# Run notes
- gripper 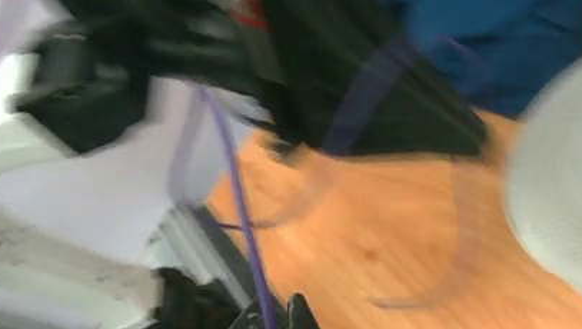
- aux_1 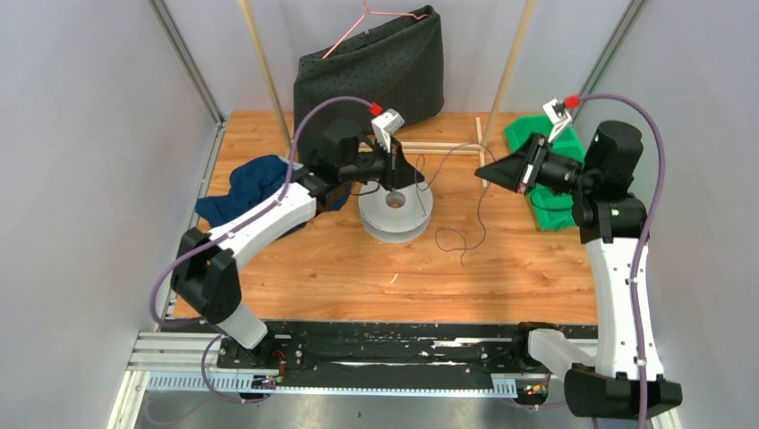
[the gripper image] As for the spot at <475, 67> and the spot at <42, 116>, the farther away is the spot at <475, 67>.
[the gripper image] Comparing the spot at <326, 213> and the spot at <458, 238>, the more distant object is the spot at <326, 213>.
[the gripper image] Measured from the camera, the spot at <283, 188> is 32.4 in away.
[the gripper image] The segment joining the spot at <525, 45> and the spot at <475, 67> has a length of 2.4 in.
